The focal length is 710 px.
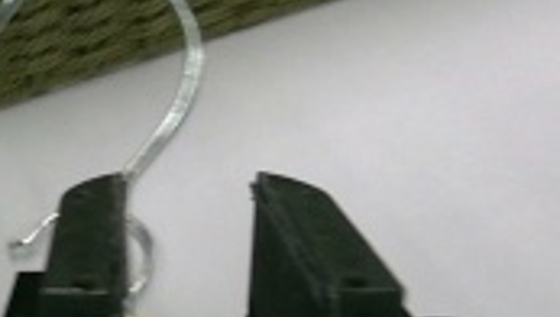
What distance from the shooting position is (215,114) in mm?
305

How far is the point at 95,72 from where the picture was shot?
1.022 ft

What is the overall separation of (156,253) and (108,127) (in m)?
0.071

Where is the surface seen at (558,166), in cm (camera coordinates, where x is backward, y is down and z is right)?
(-29.7, 0.4, 10.3)

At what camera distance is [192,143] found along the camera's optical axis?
0.956ft

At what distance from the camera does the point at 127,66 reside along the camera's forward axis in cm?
32.3

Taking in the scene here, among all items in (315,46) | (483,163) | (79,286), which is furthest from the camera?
(315,46)

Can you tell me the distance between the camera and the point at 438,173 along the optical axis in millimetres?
289

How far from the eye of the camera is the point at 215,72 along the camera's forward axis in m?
0.324

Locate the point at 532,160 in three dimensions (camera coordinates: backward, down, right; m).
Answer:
(-0.298, 0.001, 0.095)

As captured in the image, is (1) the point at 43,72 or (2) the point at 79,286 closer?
(2) the point at 79,286

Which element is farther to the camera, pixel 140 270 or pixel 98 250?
pixel 140 270

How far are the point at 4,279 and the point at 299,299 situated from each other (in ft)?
0.603

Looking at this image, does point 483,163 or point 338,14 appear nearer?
point 483,163

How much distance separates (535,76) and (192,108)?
149 mm

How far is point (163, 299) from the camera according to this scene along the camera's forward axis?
0.782 feet

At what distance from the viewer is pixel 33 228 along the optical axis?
25.4cm

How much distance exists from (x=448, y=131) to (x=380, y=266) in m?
0.232

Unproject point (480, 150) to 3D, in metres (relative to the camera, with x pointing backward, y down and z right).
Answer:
(-0.300, -0.003, 0.077)

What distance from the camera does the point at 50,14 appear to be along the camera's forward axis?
0.908 ft

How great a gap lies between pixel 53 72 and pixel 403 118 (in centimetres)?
15.0

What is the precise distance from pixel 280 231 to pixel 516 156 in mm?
225

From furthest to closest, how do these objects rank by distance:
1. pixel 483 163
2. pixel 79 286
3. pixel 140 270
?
pixel 483 163 → pixel 140 270 → pixel 79 286
